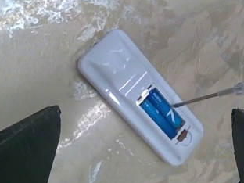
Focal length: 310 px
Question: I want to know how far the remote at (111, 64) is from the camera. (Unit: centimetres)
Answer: 24.2 cm

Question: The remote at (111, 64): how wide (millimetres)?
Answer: 48 mm

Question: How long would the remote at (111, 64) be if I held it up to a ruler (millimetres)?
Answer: 128 mm

